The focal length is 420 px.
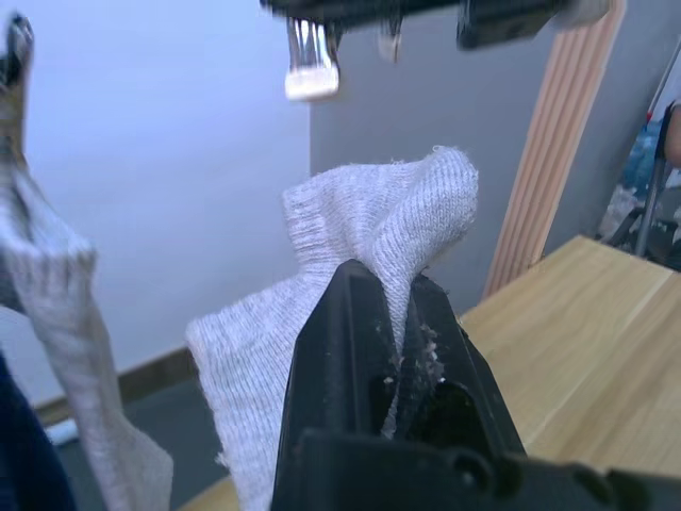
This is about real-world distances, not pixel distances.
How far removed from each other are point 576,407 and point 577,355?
6.0 centimetres

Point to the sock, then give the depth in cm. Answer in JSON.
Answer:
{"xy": [372, 212], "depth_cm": 10.4}

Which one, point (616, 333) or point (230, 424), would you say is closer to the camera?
point (230, 424)

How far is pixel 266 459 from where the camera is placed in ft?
0.301

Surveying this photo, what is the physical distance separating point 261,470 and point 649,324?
42.0cm

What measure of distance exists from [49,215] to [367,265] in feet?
0.362

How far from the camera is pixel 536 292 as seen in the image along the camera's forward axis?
0.452m

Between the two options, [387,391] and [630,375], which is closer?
[387,391]

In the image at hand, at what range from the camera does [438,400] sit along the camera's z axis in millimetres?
64

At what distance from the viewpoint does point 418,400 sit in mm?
66

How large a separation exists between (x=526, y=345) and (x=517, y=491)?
0.372 meters

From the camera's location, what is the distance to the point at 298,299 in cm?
11.6

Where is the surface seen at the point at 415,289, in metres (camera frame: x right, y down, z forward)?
(0.014, 0.007, 0.080)

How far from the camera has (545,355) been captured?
0.374 m

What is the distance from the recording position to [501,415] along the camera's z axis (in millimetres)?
63

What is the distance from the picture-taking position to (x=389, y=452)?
5.0cm

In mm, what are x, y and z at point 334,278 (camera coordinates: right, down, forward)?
(-2, 5, 78)

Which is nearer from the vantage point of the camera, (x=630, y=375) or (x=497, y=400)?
(x=497, y=400)
